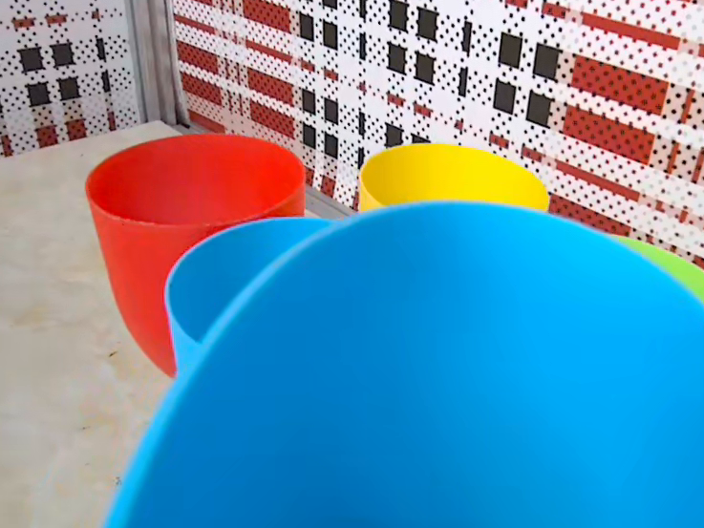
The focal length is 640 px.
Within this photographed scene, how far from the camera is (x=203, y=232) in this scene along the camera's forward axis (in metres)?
0.240

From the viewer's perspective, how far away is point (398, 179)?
12.18 inches

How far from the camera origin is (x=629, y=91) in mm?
407

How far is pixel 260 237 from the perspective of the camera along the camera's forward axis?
24.6 centimetres

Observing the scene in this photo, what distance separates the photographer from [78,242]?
54.6 centimetres

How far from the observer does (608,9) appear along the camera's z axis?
1.301 ft

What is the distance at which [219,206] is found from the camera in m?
0.318

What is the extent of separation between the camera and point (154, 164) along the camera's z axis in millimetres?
302

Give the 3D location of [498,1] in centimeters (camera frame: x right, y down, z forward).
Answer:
(10.9, -17.8, 45.4)

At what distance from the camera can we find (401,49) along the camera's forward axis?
0.536 m
